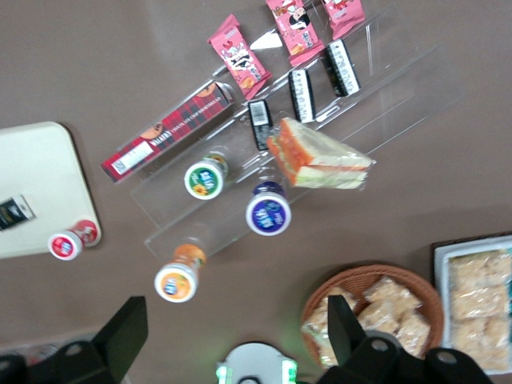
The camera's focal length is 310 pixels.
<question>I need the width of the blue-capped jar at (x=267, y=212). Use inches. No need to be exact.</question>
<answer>2 inches</answer>
